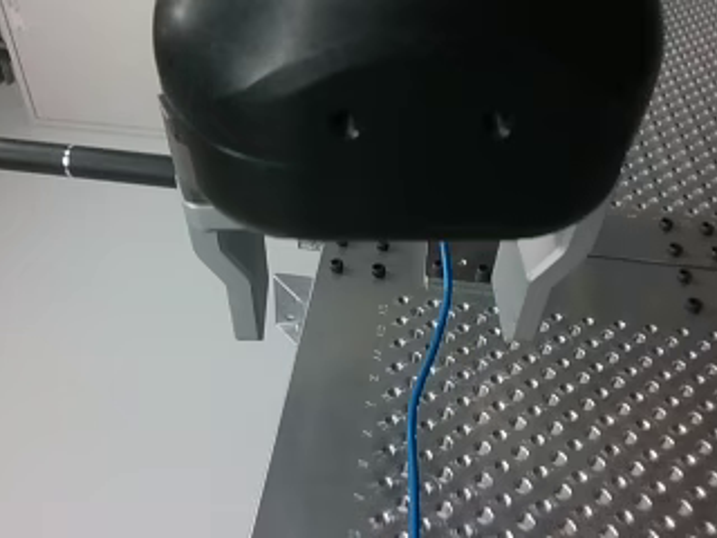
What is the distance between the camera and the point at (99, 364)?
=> 1307 mm
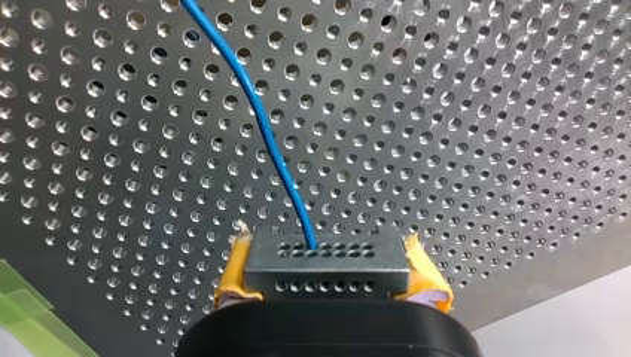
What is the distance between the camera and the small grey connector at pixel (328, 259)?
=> 114 mm
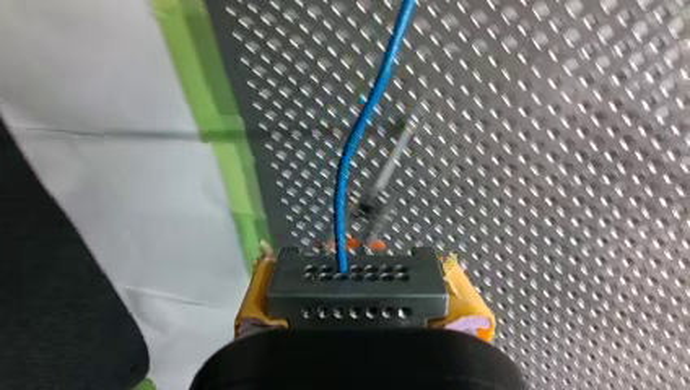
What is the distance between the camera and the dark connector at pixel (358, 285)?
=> 113 mm
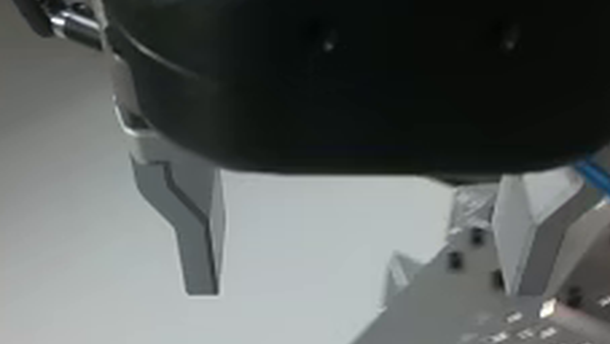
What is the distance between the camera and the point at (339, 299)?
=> 1517 mm
